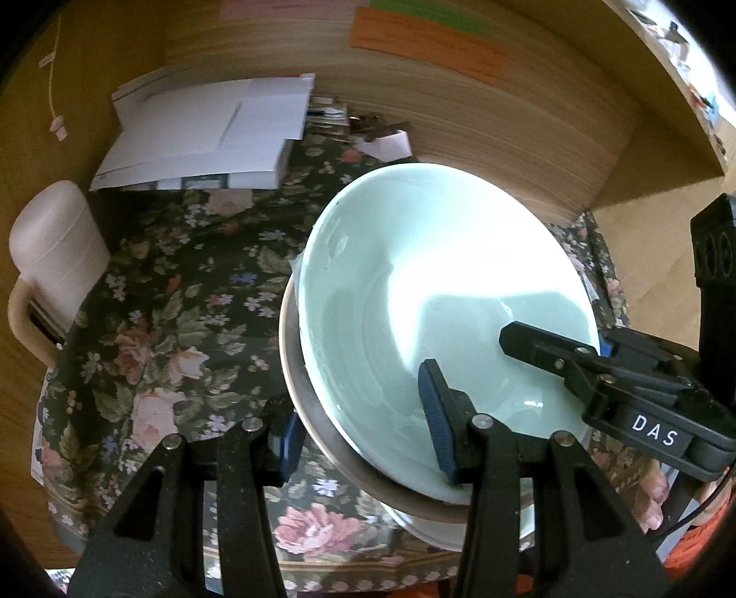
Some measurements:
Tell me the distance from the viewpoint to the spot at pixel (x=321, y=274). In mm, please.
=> 98 millimeters
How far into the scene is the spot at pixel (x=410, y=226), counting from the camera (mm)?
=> 135 millimeters
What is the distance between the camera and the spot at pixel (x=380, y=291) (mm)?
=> 133 millimeters
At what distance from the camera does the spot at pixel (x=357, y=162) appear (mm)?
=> 270 millimeters
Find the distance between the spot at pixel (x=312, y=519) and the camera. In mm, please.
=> 141 millimeters
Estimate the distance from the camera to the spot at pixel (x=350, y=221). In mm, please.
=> 109 millimeters
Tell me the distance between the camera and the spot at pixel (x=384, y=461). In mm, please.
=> 71 millimeters
